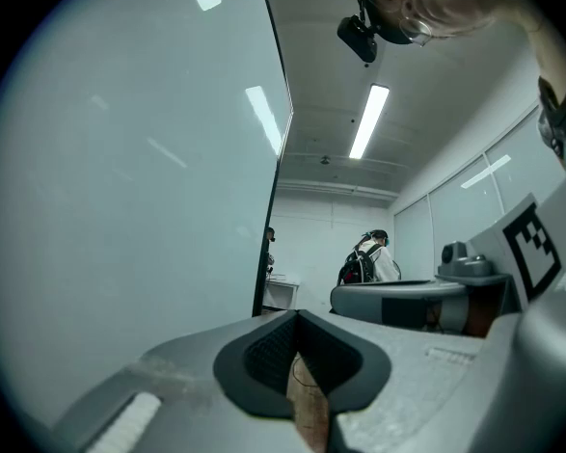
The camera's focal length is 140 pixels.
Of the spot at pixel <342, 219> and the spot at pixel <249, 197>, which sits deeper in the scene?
The spot at pixel <342, 219>, it's more distant.
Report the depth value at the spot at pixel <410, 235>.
Roughly 181.1 cm from the viewpoint.
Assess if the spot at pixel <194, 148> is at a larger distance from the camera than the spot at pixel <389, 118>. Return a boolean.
False
